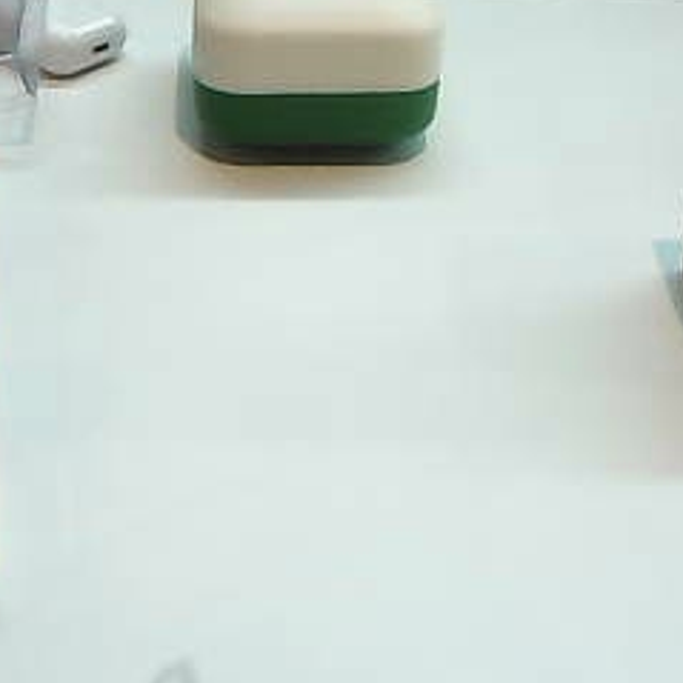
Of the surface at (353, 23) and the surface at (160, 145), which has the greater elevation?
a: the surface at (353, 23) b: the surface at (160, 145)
a: the surface at (353, 23)
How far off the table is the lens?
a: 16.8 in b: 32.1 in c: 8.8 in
c: 8.8 in
